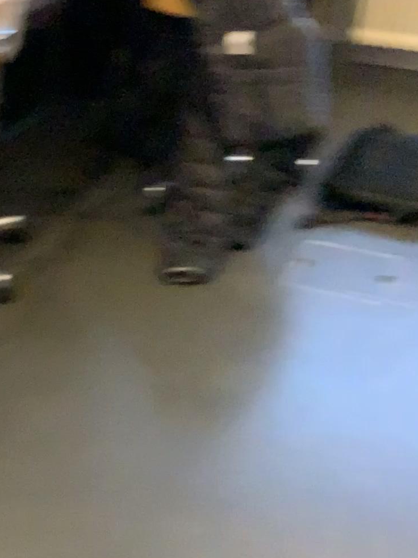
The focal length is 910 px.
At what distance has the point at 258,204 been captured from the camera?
2738 mm

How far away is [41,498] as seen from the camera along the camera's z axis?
1.86m

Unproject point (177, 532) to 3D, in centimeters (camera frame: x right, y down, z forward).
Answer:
(-6, 51, 180)

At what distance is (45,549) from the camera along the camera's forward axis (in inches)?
68.5

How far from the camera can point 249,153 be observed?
2.71 m

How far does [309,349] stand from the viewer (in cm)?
237

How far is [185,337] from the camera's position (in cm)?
239

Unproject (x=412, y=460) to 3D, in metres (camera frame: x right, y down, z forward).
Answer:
(0.45, 0.40, 2.02)

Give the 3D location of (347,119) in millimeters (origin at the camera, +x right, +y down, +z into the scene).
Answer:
(563, -646, 3834)

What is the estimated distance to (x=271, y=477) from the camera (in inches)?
76.8

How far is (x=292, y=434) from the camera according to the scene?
2076 millimetres

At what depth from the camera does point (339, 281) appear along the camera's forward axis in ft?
8.75

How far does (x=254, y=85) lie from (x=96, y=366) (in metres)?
0.94
